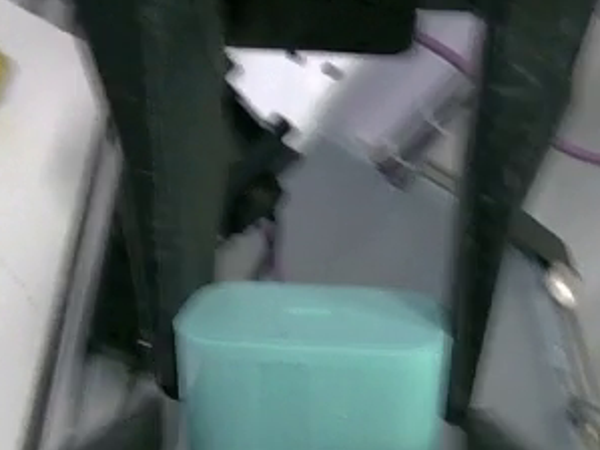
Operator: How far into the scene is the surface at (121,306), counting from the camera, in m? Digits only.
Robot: 0.512
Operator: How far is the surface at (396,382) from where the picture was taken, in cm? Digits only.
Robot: 11.5
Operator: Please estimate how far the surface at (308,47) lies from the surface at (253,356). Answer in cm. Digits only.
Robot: 8.2
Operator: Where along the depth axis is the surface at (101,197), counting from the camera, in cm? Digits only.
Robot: 57.6
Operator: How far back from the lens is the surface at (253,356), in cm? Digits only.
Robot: 11.7
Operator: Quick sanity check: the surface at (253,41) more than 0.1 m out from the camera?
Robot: yes
